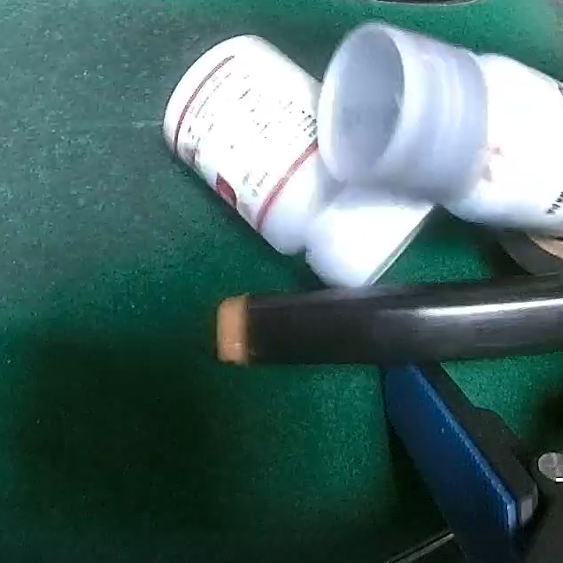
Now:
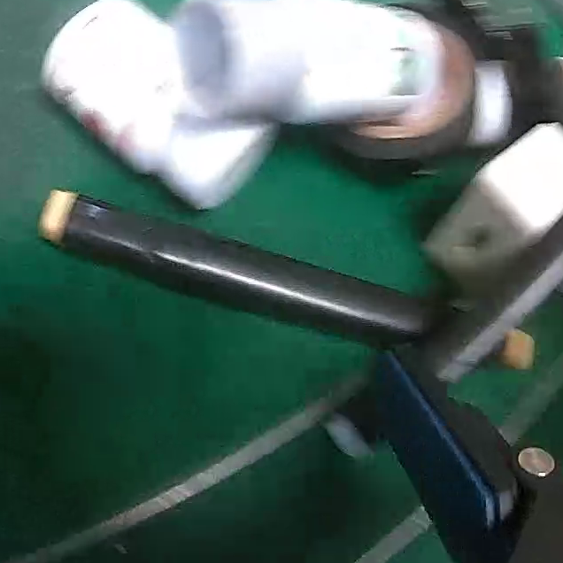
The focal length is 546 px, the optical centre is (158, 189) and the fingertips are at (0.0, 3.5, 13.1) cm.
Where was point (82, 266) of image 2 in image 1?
[186, 353]
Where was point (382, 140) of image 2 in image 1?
[562, 260]
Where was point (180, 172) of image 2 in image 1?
[328, 256]
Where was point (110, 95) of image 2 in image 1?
[246, 151]
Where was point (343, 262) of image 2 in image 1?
[503, 398]
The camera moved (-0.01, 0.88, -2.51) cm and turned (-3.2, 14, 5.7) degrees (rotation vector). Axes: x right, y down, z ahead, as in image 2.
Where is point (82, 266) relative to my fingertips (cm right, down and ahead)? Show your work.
Match in image 1: (186, 353)
Lens distortion: small
Corrected for the turn = (186, 353) rotated by (3.2, -14, -5.7) degrees = (67, 325)
Parallax in y = 325 - 266 = 59 px
Pixels from centre = 325 - 189 = 136 px
Depth = (focal length * move down - pixels from centre * move ahead) / parallax = (546 * 0.88 - 136 * (-2.51)) / 59 = (480.48 - (-341.36)) / 59 = 821.84 / 59 = 13.9 cm
Right of the camera = (x - centre x) * depth / focal length = (82 - 158) * 13.9 / 546 = -1.9 cm
Down from the camera = (y - centre y) * depth / focal length = (266 - 189) * 13.9 / 546 = 2.0 cm
Offset = (right, down, depth) - fingertips = (-1.9, 2.0, 13.9) - (0.0, 3.5, 13.1) = (-1.9, -1.5, 0.8) cm
Between the fingers? maybe
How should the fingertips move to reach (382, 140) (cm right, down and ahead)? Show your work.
Match in image 1: (562, 260)
Lens distortion: too large to triangulate
Depth ~ 14.8 cm
Right of the camera ~ 6.5 cm
Down from the camera ~ -1.4 cm
Offset = (right, down, depth) - fingertips = (6.5, -1.4, 14.8) - (0.0, 3.5, 13.1) = (6.5, -4.9, 1.7) cm
Between the fingers? no
